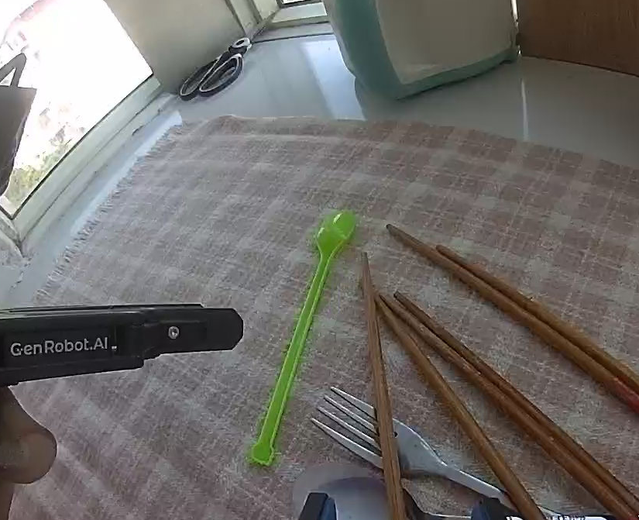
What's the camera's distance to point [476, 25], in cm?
About 36.0 centimeters.
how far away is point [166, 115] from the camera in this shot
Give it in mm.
Approximately 600 millimeters.
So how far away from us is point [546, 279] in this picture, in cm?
It's roughly 23.6 centimeters from the lens.
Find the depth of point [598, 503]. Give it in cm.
About 15.6 centimeters.
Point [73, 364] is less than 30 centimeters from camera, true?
yes
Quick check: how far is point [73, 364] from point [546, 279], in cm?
About 22.4 centimeters.
